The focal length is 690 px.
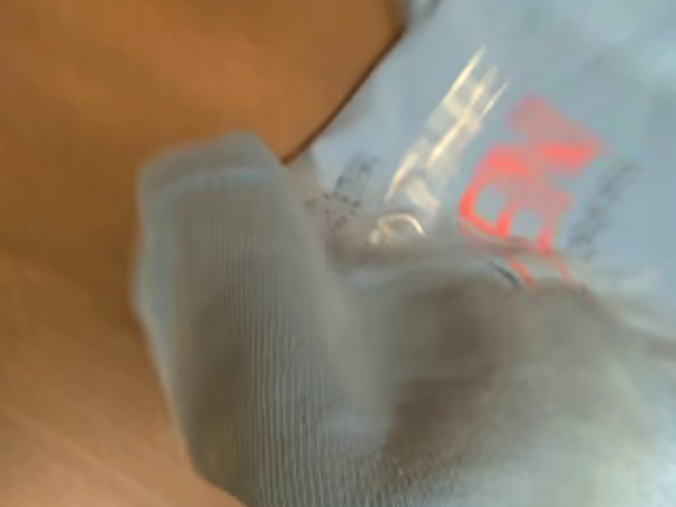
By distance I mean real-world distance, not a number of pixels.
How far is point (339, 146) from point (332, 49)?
0.054 meters

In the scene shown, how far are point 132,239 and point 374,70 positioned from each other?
6.41 inches

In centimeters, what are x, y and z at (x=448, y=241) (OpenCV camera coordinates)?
(6.1, -0.6, 38.0)

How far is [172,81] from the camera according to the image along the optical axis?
0.375m

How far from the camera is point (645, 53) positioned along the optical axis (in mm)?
395

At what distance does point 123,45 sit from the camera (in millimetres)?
373

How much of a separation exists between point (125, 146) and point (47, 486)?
192 mm

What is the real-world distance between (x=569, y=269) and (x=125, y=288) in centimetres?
24.7

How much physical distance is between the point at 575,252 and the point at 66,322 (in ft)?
0.936

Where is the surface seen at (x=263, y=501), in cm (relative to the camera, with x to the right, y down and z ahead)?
(-0.9, 3.1, 8.4)

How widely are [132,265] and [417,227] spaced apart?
0.516 feet

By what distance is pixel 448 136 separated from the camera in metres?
0.383

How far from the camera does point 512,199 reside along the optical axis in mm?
386

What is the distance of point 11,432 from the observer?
368 millimetres

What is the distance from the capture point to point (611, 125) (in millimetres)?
391

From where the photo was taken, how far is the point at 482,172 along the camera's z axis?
38.4cm

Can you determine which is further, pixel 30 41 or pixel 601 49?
pixel 601 49

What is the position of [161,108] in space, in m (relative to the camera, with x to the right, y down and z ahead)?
(-0.096, -0.079, 0.375)

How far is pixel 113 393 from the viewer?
1.225 feet
